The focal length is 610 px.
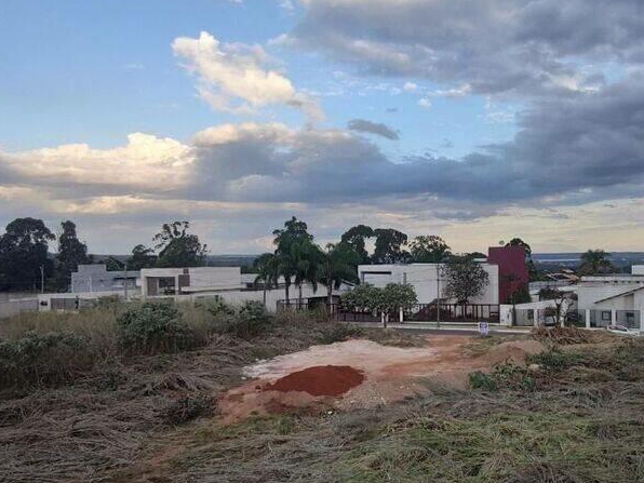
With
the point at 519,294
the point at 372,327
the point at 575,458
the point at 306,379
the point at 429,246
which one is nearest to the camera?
the point at 575,458

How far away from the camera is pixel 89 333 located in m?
14.7

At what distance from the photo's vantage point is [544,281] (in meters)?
59.9

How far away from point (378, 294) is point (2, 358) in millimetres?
28188

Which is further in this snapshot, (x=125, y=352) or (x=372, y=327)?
(x=372, y=327)

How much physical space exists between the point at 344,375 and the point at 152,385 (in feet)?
11.5

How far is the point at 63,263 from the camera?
73178 millimetres

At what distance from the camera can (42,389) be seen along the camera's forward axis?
11.6m

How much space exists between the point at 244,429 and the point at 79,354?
5.45 m

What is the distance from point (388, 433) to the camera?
7.41 meters

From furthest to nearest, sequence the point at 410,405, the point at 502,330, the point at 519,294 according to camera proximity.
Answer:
the point at 519,294
the point at 502,330
the point at 410,405

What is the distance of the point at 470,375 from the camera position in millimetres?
11199

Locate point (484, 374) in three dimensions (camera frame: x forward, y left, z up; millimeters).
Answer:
(11439, -3234, -2646)

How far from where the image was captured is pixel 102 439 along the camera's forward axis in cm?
892

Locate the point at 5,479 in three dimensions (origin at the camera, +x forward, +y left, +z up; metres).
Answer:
(7.62, 3.48, -2.75)

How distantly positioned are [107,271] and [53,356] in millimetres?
54183

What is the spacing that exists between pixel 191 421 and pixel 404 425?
395cm

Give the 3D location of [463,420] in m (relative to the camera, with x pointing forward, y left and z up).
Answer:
(7.51, -1.84, -2.33)

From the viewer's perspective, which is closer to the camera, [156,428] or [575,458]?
[575,458]

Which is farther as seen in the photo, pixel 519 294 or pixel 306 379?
pixel 519 294

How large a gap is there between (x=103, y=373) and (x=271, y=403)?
12.7 feet

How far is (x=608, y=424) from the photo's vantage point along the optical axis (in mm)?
7051

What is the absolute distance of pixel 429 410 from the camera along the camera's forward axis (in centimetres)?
851
